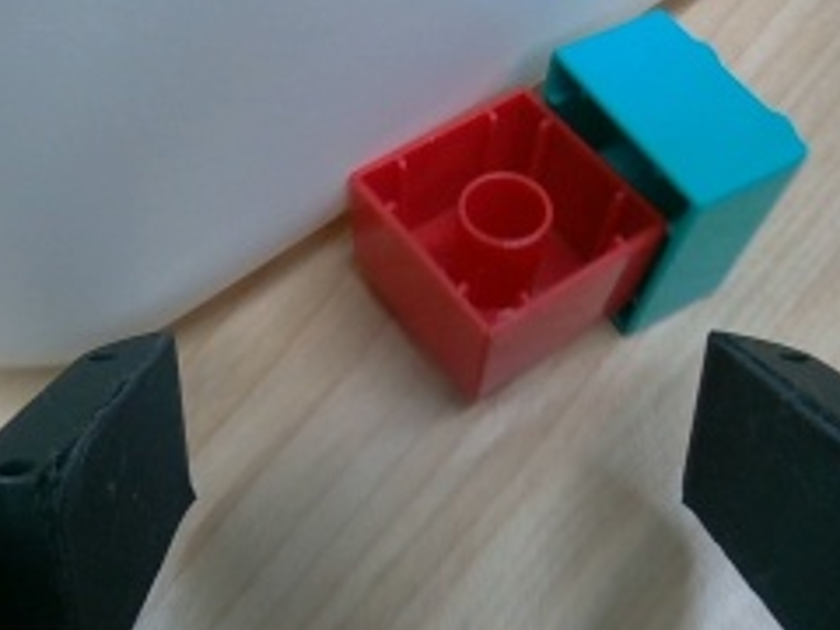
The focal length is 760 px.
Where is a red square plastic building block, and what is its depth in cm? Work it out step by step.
Location: (505, 232)
Endpoints: (387, 306), (604, 164)
Size in the image = sqrt((604 - 387)^2 + (306 - 164)^2) = 259 px
Actual size ≈ 3.8 cm
Depth = focal length * actual size / size in the image = 760 * 3.8 / 259 = 11.2 cm
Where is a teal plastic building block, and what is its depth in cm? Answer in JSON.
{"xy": [687, 134], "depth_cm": 10.0}
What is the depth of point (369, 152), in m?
0.106
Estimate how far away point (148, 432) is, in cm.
8.4
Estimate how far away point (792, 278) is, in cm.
12.5
